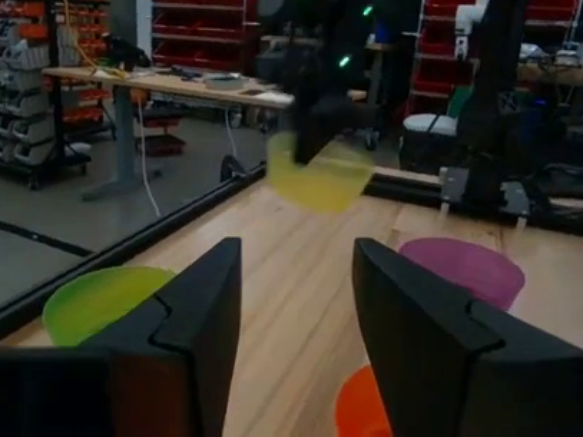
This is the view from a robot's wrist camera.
- Relative to my gripper, is the green bowl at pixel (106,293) on the left or the right?
- Left.
- Moving forward 6 inches along where it's aimed, does the hand stay short of the green bowl? Answer yes or no.
- Yes.
- My camera shows the green bowl; should I move up or down in this frame to point straight at it?
- Down.
